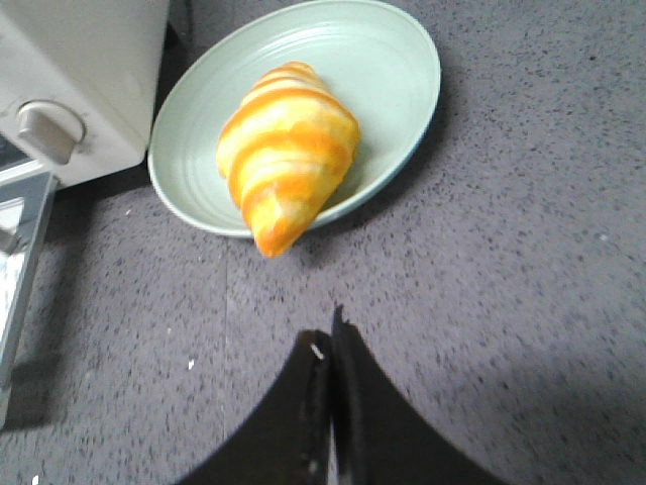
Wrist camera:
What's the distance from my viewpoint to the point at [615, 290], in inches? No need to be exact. Maybe 9 inches.
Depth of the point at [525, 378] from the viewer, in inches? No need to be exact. About 9 inches from the camera.
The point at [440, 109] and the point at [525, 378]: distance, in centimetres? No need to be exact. About 17 centimetres, straight-line.
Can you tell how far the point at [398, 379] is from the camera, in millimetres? Estimated at 234 millimetres.
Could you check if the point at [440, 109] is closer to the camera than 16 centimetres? no
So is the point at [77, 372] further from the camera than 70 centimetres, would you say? no
